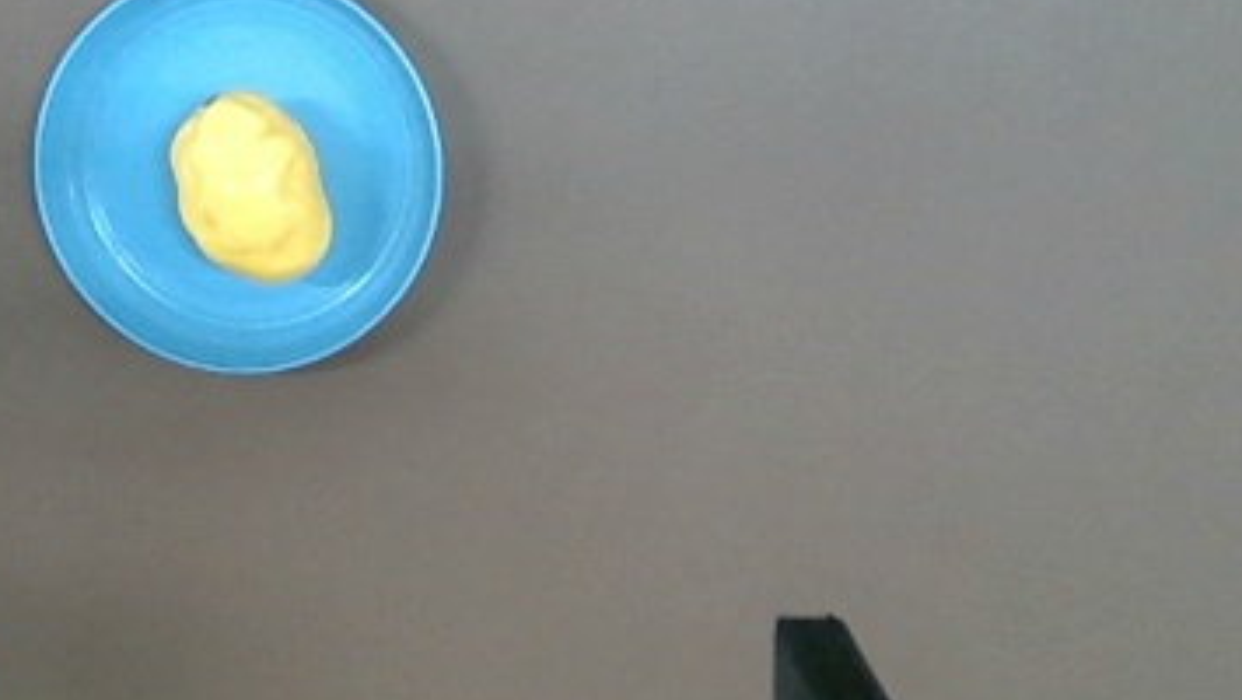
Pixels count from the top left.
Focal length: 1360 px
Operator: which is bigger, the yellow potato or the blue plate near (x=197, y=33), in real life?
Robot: the blue plate
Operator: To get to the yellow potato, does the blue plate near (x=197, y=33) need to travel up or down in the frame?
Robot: down
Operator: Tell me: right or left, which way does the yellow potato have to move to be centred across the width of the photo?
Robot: right
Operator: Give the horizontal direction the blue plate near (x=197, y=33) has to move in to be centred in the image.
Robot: right
